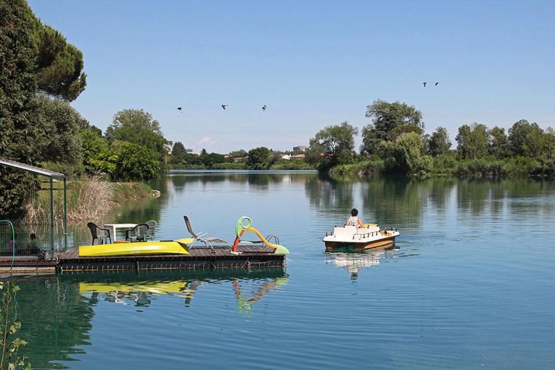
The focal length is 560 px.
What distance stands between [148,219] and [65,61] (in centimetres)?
1384

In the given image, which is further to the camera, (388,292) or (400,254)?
(400,254)

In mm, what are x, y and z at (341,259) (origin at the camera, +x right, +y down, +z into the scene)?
(2518, 2968, 22141)

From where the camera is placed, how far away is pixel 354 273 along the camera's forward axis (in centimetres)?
1959

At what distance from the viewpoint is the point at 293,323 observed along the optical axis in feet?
44.5

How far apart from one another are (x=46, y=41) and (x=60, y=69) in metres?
2.23

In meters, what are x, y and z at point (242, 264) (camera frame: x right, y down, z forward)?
(-1.27, 2.86, 20.12)

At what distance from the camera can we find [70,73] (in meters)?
41.4

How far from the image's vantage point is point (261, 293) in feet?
55.2

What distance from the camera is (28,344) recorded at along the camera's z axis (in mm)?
12250

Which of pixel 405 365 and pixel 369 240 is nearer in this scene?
pixel 405 365

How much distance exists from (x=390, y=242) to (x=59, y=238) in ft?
51.3

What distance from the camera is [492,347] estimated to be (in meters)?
11.8

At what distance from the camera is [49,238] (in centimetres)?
2556

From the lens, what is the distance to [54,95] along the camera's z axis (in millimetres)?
42469

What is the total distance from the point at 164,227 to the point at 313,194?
101 ft

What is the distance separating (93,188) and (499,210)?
28118 mm

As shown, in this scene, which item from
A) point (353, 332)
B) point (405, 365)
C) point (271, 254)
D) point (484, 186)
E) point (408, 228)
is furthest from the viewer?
point (484, 186)

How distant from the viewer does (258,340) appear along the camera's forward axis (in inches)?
486

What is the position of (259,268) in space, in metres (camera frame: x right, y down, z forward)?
(-0.65, 3.04, 20.25)

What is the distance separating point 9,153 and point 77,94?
16.5m

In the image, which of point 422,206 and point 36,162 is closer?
point 36,162

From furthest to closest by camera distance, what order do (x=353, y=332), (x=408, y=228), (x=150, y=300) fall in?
(x=408, y=228)
(x=150, y=300)
(x=353, y=332)
